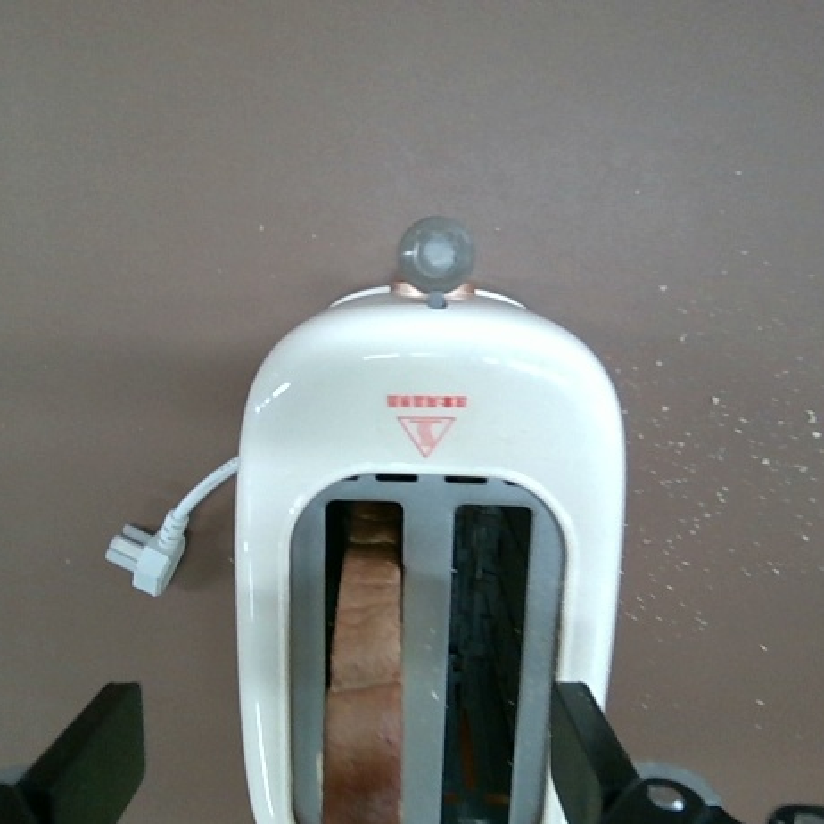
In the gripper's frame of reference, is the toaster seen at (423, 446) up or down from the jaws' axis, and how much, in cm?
up by 5.4 centimeters
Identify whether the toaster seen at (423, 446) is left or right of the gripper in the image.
right
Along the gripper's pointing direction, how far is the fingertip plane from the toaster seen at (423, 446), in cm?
5.3 centimeters
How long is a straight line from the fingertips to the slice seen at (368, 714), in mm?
9 millimeters
